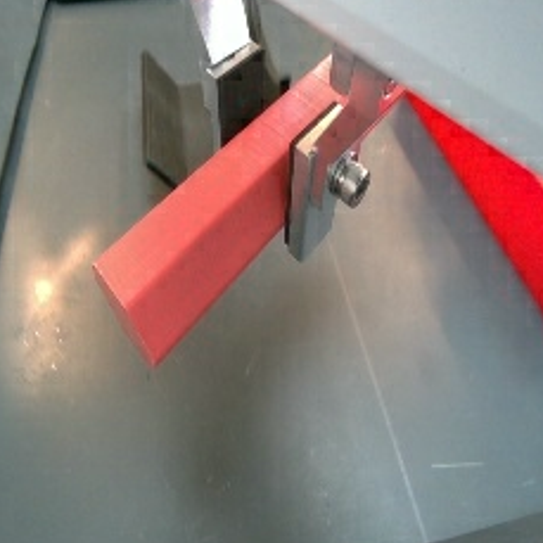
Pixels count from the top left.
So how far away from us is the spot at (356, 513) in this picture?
0.195 m
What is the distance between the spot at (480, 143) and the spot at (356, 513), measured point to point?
0.231 m
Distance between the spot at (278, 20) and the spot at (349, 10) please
0.418 m
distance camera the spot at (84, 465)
0.197 m
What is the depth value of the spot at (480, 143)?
0.296 m
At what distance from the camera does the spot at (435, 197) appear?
0.312 m
